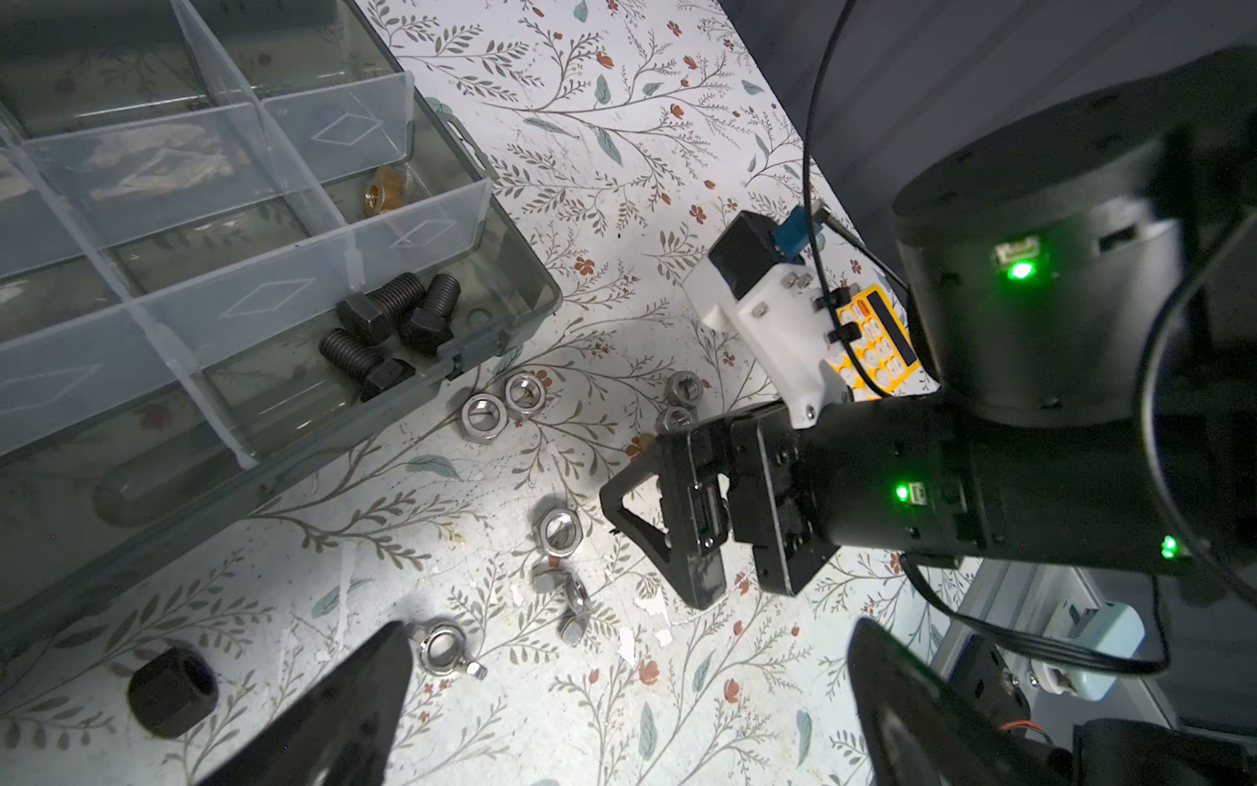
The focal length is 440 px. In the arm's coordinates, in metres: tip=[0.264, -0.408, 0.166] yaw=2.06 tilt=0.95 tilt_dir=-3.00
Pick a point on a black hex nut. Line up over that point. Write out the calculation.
Black hex nut: pixel (172, 692)
Going straight down, the gripper lands at: (494, 619)
Gap right in the picture ≈ -0.110 m
Gap up in the picture ≈ -0.017 m
Picture right, in the arm's axes = (cos(yaw), sin(yaw)) = (cos(2.06), sin(2.06)) = (-0.470, 0.883)
Picture up, in the arm's axes = (-sin(yaw), cos(yaw)) = (-0.883, -0.470)
Move = gap right * picture right + gap up * picture up = -0.110 * (-0.470, 0.883) + (-0.017) * (-0.883, -0.470) = (0.067, -0.089) m
Goal = tip + move = (0.264, -0.408) + (0.067, -0.089) = (0.331, -0.497) m
Length of the move = sqrt(0.067^2 + (-0.089)^2) = 0.111 m
Lined up already (within 0.02 m)? 0.111 >= 0.02, so no
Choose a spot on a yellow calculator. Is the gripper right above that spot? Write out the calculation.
Yellow calculator: pixel (884, 348)
Going straight down, the gripper lands at: (494, 619)
Gap right in the picture ≈ 0.328 m
Gap up in the picture ≈ 0.206 m
Picture right, in the arm's axes = (cos(yaw), sin(yaw)) = (cos(2.06), sin(2.06)) = (-0.470, 0.883)
Picture up, in the arm's axes = (-sin(yaw), cos(yaw)) = (-0.883, -0.470)
Move = gap right * picture right + gap up * picture up = 0.328 * (-0.470, 0.883) + 0.206 * (-0.883, -0.470) = (-0.336, 0.193) m
Goal = tip + move = (0.264, -0.408) + (-0.336, 0.193) = (-0.072, -0.215) m
Length of the move = sqrt((-0.336)^2 + 0.193^2) = 0.387 m
Lined up (within 0.02 m)? 0.387 >= 0.02, so no
